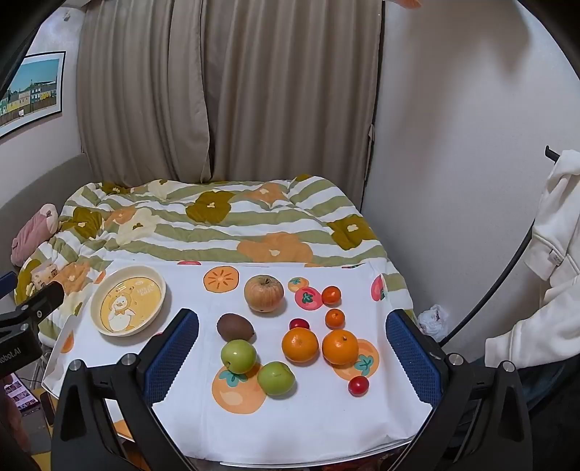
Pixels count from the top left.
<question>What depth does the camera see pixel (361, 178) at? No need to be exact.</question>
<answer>Pixel (361, 178) sits about 142 centimetres away.</answer>
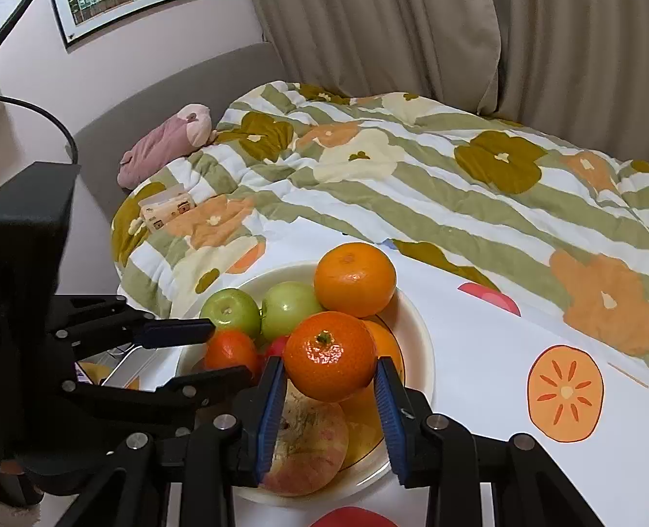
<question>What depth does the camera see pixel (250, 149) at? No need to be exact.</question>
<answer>Pixel (250, 149) sits about 91 centimetres away.</answer>
